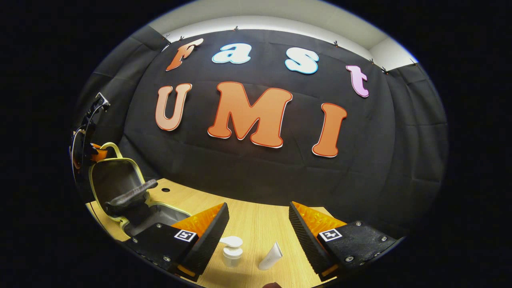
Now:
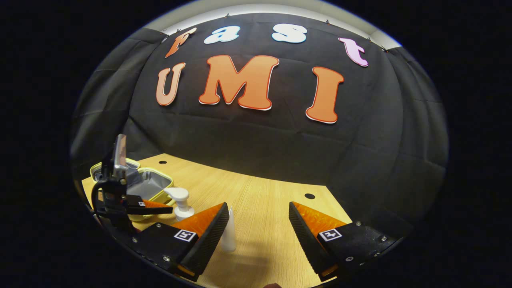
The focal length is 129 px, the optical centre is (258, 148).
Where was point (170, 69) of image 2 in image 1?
[173, 88]
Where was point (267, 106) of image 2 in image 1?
[278, 144]
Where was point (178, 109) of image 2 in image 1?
[182, 137]
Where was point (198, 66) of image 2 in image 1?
[205, 90]
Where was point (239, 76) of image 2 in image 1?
[252, 110]
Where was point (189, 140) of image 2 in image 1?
[195, 169]
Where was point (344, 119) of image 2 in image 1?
[343, 151]
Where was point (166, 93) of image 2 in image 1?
[168, 117]
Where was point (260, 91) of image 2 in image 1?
[273, 129]
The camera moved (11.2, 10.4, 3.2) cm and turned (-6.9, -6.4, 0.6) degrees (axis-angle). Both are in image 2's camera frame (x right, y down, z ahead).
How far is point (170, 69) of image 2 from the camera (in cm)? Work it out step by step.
In image 1: (173, 88)
Lens distortion: too large to triangulate
Depth ≈ 50.6 cm
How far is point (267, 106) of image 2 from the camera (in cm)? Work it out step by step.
In image 1: (278, 144)
Lens distortion: too large to triangulate
Depth ≈ 51.3 cm
